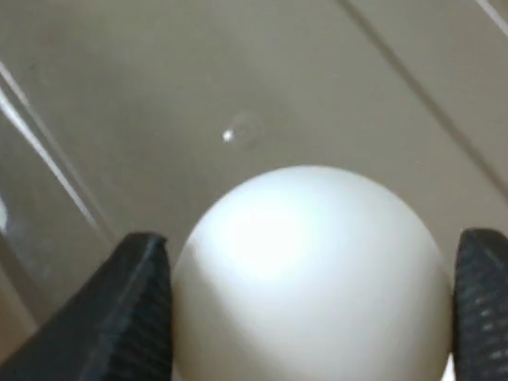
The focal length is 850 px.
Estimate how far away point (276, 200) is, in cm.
11.2
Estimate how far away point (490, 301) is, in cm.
10.0
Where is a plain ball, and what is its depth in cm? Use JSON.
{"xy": [313, 292], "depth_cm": 10.1}
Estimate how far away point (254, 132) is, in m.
0.257
